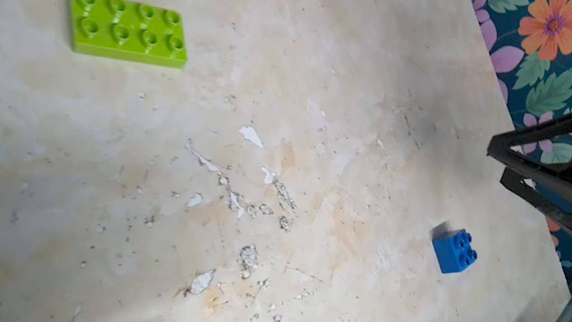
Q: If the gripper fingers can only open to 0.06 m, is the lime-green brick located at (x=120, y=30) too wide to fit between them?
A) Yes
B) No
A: B) No
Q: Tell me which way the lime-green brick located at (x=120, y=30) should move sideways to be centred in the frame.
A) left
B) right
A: B) right
